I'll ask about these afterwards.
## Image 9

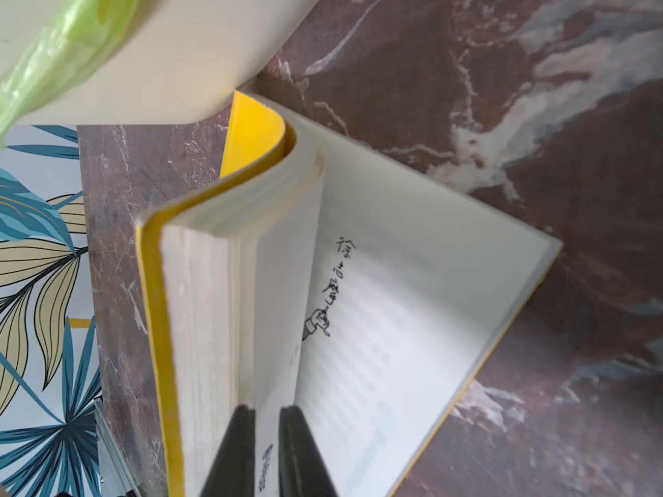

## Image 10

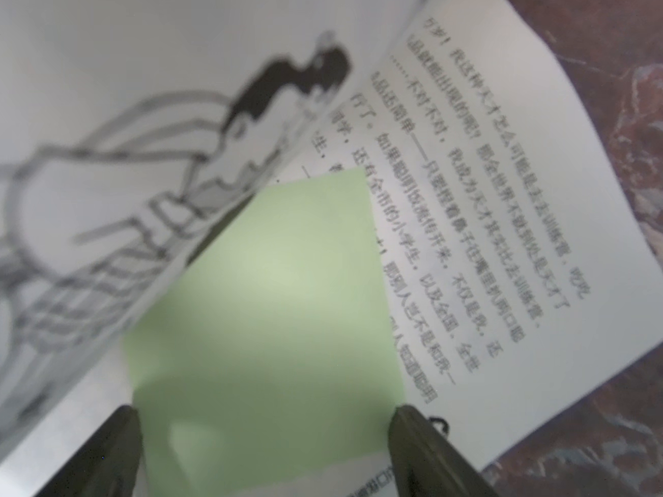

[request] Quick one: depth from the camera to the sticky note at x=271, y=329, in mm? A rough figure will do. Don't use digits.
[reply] one hundred millimetres
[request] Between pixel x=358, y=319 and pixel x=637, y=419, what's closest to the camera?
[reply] pixel x=358, y=319
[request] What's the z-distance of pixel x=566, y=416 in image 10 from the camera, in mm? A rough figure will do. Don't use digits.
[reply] one hundred twenty-eight millimetres
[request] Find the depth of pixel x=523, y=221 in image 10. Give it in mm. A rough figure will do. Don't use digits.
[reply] one hundred eighteen millimetres
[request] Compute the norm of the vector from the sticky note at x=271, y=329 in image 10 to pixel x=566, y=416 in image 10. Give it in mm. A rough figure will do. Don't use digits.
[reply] ninety-eight millimetres
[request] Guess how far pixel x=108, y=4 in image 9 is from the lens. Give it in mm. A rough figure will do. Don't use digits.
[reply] sixty-eight millimetres
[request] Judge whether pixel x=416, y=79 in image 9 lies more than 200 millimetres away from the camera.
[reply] no
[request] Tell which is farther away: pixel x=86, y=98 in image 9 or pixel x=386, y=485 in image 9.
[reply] pixel x=386, y=485 in image 9
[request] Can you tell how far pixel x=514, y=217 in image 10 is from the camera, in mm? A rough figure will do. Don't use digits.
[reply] one hundred seventeen millimetres
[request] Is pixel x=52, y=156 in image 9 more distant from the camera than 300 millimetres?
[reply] yes
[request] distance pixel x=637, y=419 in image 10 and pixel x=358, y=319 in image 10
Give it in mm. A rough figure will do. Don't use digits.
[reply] ninety-six millimetres
